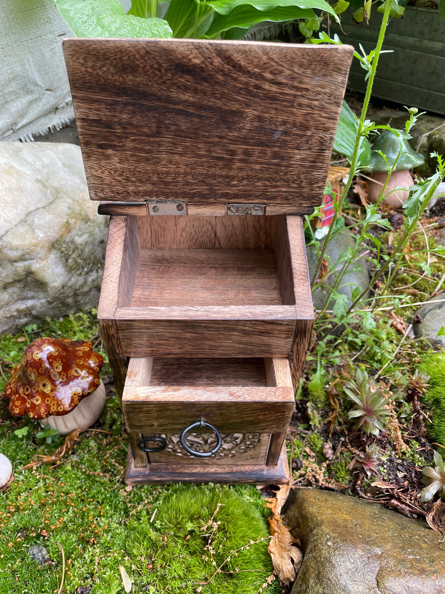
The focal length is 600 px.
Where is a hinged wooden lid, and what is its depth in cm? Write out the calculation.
Position in the image: (208, 119)
Edges: (75, 112), (336, 124)
Size in pixels = sqrt((336 - 75)**2 + (124 - 112)**2) = 261 px
Actual size ~ 15.7 cm
Distance = focal length * actual size / size in pixels = 600 * 15.7 / 261 = 36.1 cm
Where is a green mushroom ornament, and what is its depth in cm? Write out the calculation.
Position in the image: (398, 173)
Edges: (388, 205), (393, 132)
Size in pixels = sqrt((393 - 388)**2 + (205 - 132)**2) = 73 px
Actual size ~ 8.0 cm
Distance = focal length * actual size / size in pixels = 600 * 8.0 / 73 = 65.8 cm
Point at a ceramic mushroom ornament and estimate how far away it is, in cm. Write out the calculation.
Position in the image: (58, 384)
Edges: (10, 374), (104, 394)
Size in pixels = sqrt((104 - 10)**2 + (394 - 374)**2) = 96 px
Actual size ~ 7.0 cm
Distance = focal length * actual size / size in pixels = 600 * 7.0 / 96 = 43.8 cm
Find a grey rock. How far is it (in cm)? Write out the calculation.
Position in the image: (351, 273)
Edges: (330, 308), (346, 230)
Size in pixels = sqrt((346 - 330)**2 + (308 - 230)**2) = 80 px
Actual size ~ 7.9 cm
Distance = focal length * actual size / size in pixels = 600 * 7.9 / 80 = 59.2 cm
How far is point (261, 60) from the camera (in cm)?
34.3
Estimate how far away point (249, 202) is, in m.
0.395
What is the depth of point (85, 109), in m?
0.357
